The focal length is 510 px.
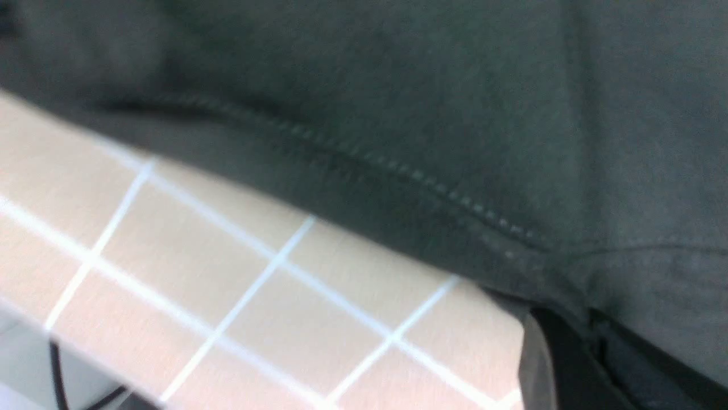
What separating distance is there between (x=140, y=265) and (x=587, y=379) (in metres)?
0.14

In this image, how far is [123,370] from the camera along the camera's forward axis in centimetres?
18.7

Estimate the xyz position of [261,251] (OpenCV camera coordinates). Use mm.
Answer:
(-36, 12, 163)

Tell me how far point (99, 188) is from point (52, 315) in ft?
0.18

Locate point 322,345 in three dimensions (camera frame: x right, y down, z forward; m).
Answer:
(-0.018, 0.044, 0.174)

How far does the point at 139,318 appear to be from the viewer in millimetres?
178

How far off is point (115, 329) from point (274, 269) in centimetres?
6.4

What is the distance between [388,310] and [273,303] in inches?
1.49

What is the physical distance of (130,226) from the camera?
0.17 metres

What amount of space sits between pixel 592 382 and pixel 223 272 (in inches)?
4.64

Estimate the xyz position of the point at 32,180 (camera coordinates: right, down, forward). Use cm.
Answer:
(-10.7, -1.1, 16.3)

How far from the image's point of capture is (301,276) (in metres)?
0.17

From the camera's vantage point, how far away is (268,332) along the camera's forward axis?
0.572ft

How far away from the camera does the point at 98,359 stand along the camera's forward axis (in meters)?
0.19

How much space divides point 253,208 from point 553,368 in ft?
0.33

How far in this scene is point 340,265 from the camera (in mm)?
163

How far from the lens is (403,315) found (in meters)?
0.17

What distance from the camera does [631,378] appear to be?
0.284 feet
